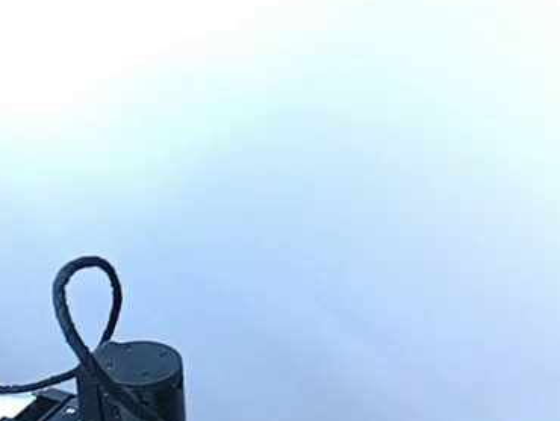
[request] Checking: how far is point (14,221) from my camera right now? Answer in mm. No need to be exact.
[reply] 547 mm
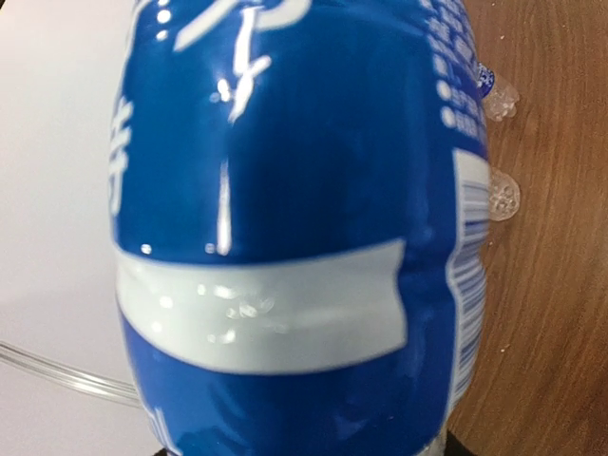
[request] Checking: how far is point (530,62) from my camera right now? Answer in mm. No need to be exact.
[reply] 359 mm
